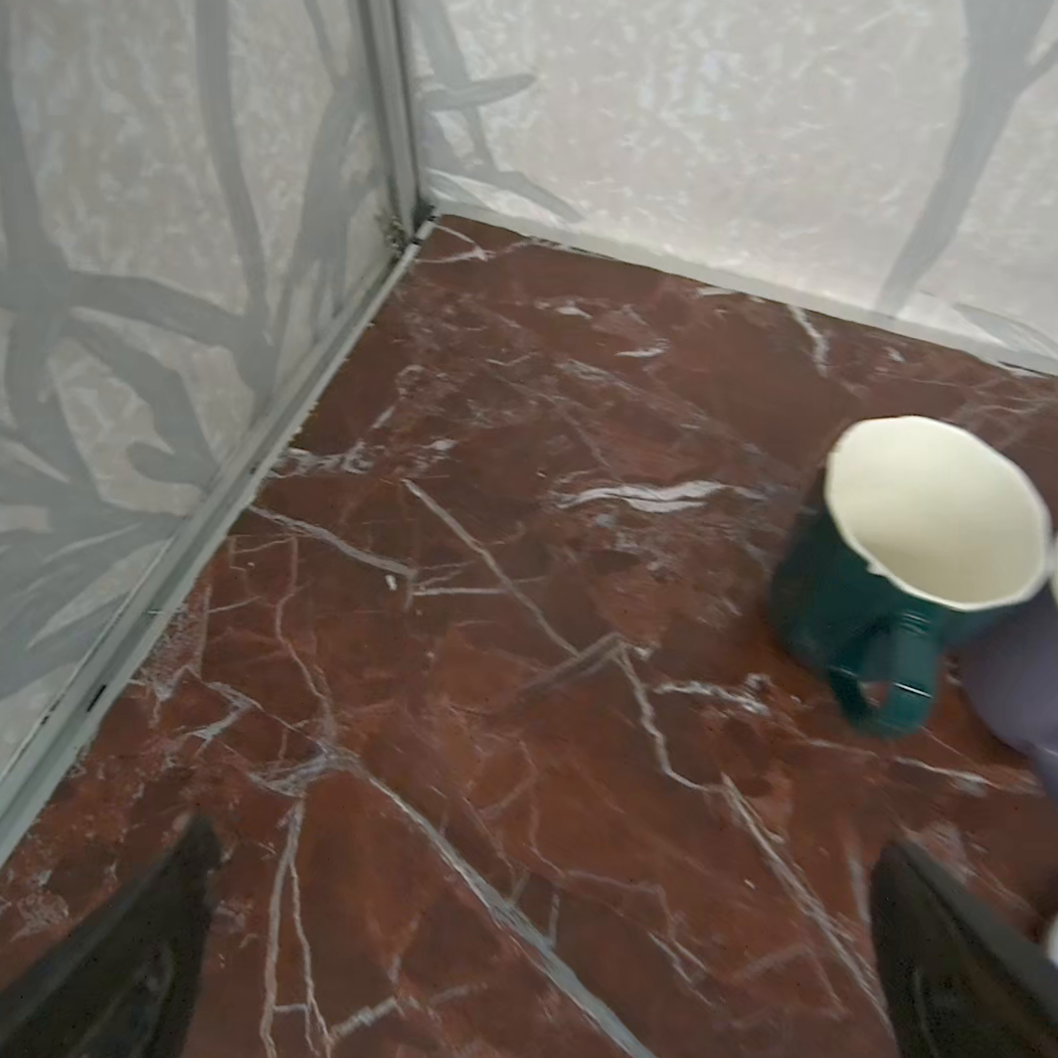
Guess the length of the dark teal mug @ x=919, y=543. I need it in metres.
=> 0.117 metres or so.
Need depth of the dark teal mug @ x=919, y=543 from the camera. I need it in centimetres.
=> Maybe 30.5 centimetres.
